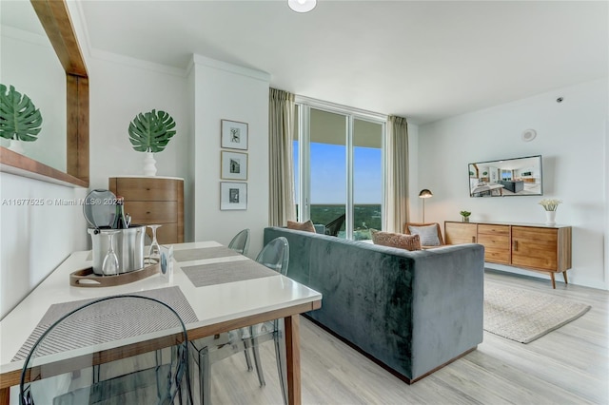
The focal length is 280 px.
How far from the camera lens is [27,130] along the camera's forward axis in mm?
1460

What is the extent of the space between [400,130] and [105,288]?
5.43m

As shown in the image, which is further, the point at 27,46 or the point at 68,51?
the point at 68,51

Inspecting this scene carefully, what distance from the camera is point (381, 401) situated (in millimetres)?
1554

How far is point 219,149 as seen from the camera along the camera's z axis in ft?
10.5

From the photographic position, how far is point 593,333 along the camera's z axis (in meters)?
2.37

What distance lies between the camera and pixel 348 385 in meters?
1.69

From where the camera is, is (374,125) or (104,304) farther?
(374,125)

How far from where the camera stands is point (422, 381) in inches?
67.9

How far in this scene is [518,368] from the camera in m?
1.87

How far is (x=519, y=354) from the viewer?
204 cm

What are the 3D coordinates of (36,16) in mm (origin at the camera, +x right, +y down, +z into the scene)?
(-1655, -1149, 1714)

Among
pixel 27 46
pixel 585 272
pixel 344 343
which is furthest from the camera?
pixel 585 272

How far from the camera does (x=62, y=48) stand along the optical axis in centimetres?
215

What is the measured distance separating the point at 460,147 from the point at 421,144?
85 cm

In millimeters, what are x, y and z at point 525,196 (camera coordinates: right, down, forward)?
(3405, -95, 4270)

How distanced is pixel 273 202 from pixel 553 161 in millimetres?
4080

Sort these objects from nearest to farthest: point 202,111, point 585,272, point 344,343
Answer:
1. point 344,343
2. point 202,111
3. point 585,272

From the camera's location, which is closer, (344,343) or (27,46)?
(27,46)

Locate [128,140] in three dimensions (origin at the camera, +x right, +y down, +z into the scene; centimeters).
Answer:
(-198, -70, 312)

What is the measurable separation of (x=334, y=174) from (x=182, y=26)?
2964 millimetres

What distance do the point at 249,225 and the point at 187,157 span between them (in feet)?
3.71

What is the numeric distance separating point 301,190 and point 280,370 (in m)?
3.04
